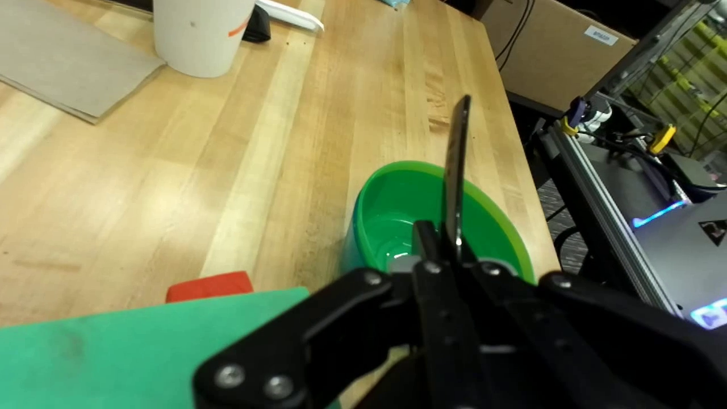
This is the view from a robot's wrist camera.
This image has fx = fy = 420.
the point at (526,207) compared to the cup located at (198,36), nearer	the cup located at (198,36)
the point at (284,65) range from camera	39 centimeters
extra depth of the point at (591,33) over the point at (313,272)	84 centimeters
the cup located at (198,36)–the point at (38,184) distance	14 centimeters
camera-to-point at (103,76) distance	29 centimeters
